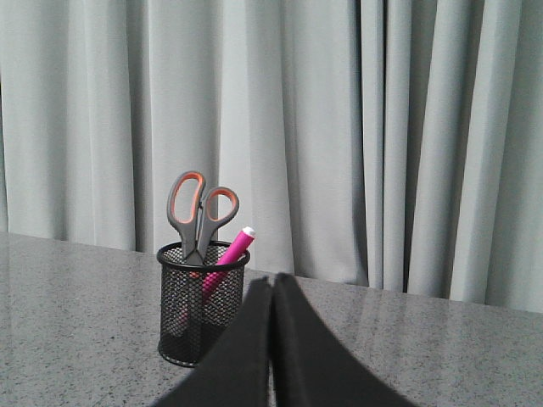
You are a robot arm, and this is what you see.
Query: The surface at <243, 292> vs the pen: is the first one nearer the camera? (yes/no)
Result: no
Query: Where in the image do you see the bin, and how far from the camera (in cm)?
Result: <187, 309>, 38.1 centimeters
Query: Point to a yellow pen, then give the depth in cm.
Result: not in the image
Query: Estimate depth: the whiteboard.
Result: whiteboard not visible
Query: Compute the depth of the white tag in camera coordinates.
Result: white tag not visible
